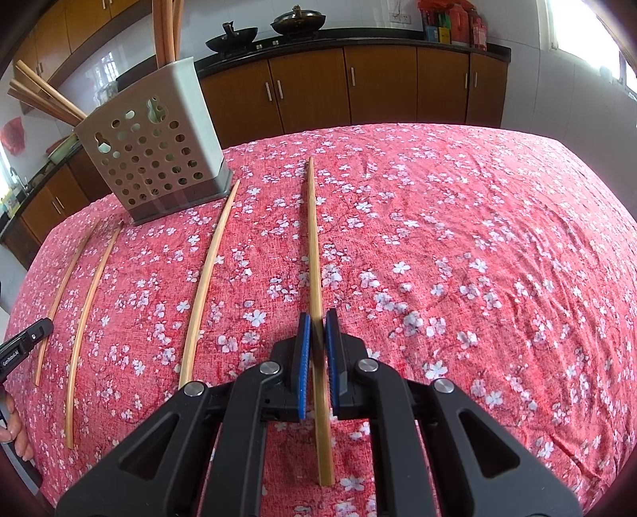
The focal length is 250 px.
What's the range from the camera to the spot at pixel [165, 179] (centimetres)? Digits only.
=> 20.0
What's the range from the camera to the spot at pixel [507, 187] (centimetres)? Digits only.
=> 19.2
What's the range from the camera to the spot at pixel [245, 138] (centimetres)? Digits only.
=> 121.3
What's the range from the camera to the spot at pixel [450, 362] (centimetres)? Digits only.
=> 10.5
